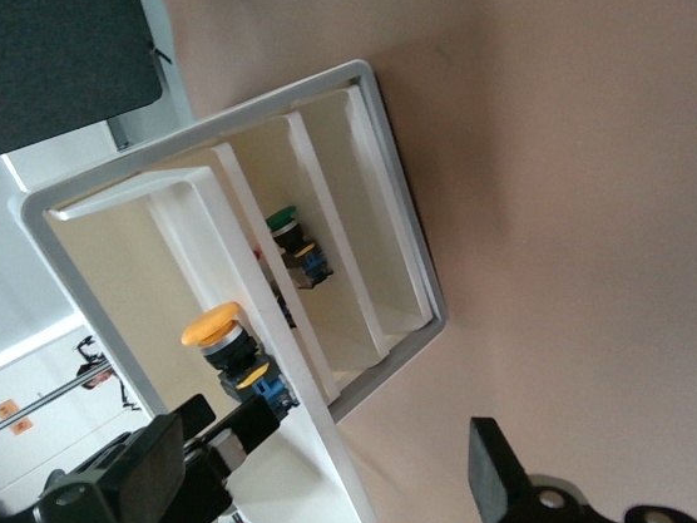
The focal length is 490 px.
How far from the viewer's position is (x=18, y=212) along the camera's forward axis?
28.5 cm

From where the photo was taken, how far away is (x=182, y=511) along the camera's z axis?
27.1 centimetres

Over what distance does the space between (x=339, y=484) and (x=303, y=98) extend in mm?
293

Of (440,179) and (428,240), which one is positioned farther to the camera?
(428,240)

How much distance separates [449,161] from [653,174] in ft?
0.527

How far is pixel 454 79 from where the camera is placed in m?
0.366

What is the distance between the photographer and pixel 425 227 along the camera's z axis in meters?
0.475

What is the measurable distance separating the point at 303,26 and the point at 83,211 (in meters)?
0.306

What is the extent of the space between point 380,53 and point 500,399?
367 millimetres

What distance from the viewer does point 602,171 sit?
1.022 ft

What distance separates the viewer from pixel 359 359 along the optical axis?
489 millimetres

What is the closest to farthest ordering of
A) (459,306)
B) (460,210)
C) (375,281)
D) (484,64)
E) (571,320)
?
(484,64) < (571,320) < (460,210) < (459,306) < (375,281)

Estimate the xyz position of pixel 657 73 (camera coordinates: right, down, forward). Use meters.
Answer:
(0.170, -0.103, 0.261)

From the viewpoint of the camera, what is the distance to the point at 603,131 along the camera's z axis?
29.8cm

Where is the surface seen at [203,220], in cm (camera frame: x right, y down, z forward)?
(-7.7, -2.2, 25.9)

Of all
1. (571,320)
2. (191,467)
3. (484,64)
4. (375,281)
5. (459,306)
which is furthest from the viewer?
(375,281)

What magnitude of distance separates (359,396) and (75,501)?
36.6cm

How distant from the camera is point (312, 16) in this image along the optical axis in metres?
0.455

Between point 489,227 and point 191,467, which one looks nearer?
point 191,467

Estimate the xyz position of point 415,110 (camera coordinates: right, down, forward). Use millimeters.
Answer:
(57, -128, 412)

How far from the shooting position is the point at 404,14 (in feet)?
1.221

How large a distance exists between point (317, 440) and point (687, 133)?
28.5cm

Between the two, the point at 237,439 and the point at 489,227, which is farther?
the point at 489,227
